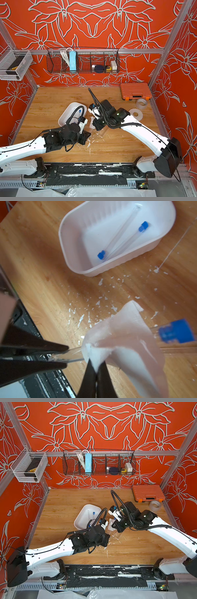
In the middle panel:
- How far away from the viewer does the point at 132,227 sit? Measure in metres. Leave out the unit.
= 0.294
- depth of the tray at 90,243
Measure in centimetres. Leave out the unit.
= 32.2
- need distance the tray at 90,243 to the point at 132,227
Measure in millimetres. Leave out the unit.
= 121
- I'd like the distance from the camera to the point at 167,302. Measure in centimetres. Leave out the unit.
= 25.7
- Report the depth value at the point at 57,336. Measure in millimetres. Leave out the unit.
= 317
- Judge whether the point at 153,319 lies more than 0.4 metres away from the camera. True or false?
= False
